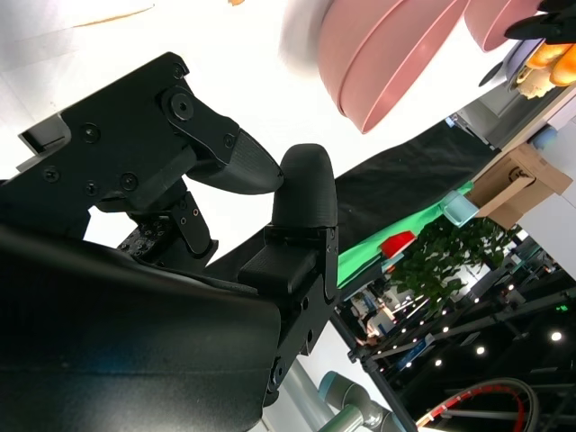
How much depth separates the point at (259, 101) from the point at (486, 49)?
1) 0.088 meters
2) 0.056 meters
2)
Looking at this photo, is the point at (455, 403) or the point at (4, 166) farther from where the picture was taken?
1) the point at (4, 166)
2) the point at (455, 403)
2)
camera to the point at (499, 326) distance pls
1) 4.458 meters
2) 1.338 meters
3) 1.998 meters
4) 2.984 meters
1)
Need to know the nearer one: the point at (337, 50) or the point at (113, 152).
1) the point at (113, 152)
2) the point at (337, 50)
1)
